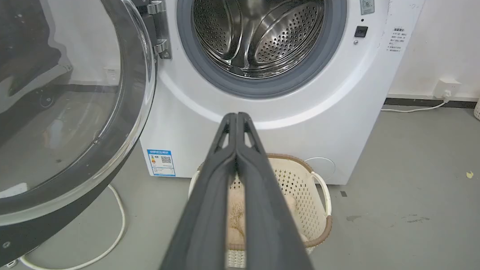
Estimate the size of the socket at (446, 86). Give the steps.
Real size: about 10.1 cm
Edge pixels: (442, 98), (450, 78)
Size in pixels = sqrt((450 - 442)^2 + (98 - 78)^2) = 22 px
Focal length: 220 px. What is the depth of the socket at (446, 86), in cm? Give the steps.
Distance = focal length * real size / size in pixels = 220 * 10.1 / 22 = 101.0 cm
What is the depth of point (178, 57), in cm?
47.8
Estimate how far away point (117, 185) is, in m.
0.662
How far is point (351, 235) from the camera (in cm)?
56.4
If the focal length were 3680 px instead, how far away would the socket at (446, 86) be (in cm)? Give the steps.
Distance = focal length * real size / size in pixels = 3680 * 10.1 / 22 = 1689.5 cm
